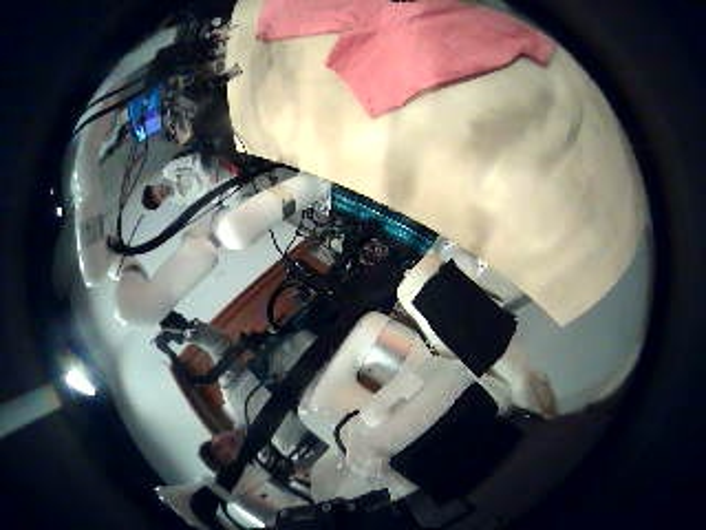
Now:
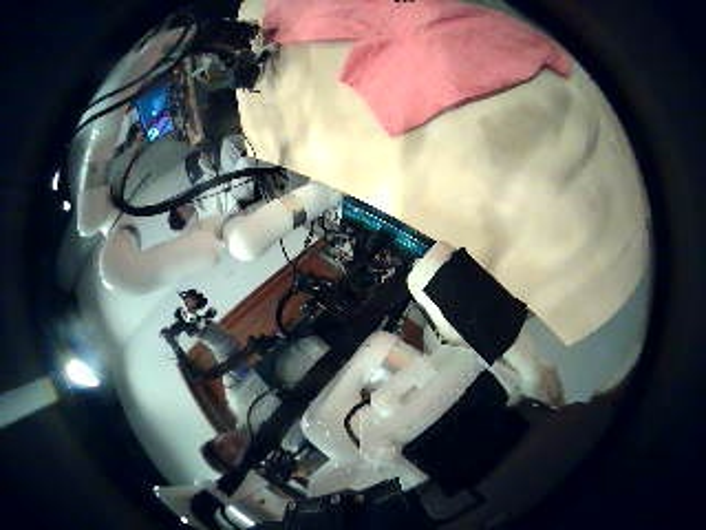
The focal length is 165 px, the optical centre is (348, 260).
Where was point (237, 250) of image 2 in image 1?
[226, 239]
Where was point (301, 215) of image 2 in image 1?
[289, 205]
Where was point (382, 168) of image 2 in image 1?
[367, 154]
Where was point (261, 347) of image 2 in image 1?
[253, 344]
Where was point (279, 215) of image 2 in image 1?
[268, 205]
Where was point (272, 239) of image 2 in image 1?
[262, 229]
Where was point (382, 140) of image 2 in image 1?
[364, 122]
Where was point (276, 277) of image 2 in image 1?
[268, 274]
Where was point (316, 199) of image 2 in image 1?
[305, 191]
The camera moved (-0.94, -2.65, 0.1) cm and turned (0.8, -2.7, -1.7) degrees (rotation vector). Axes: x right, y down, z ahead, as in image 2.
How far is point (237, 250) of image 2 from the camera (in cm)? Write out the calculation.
In image 1: (226, 239)
Lens distortion: too large to triangulate
Depth by eye ≈ 31.8 cm
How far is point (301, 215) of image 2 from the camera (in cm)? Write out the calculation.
In image 1: (289, 205)
Lens distortion: small
Corrected for the turn = (289, 205) rotated by (-0.8, 2.7, 1.7) degrees = (299, 207)
Disparity in y = 207 − 215 = -8 px, too small to triangulate
Depth by eye ≈ 40.5 cm
